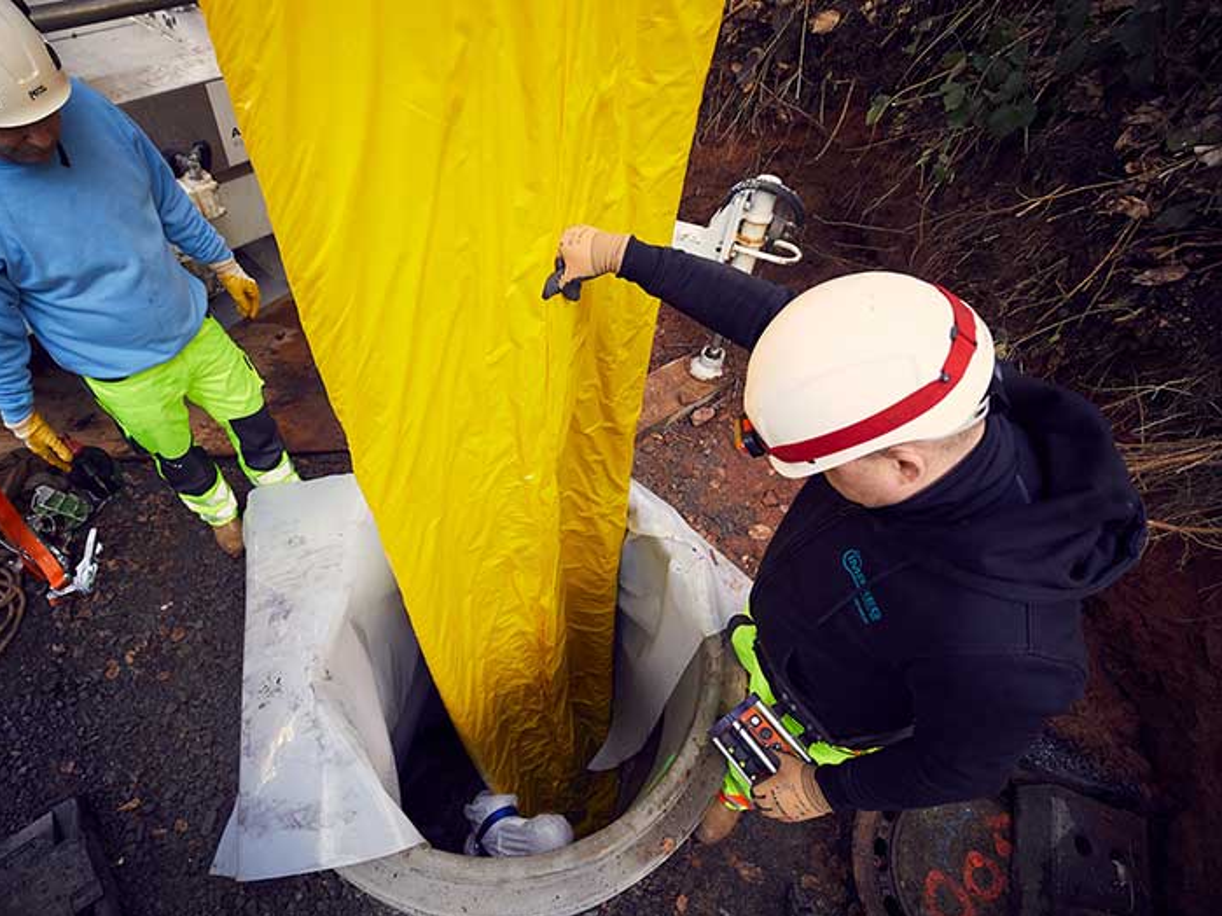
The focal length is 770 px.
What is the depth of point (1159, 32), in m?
1.706
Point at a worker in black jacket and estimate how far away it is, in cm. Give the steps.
Position in the image: (901, 532)
Edges: (817, 285), (990, 794)
Apparent span = √((990 - 817)² + (794 - 285)²) = 538 px
Physical span ≈ 69.9 cm
Distance from the camera = focal length × physical span / apparent span = 770 × 69.9 / 538 = 100.0 cm
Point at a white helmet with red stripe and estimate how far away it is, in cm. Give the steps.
Position in the image: (866, 371)
Edges: (745, 409), (990, 333)
Apparent span = √((990 - 745)² + (409 - 333)²) = 257 px
Physical span ≈ 31.1 cm
Distance from the camera = focal length × physical span / apparent span = 770 × 31.1 / 257 = 93.2 cm
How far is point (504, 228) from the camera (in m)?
0.995
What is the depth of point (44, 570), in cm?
203.1
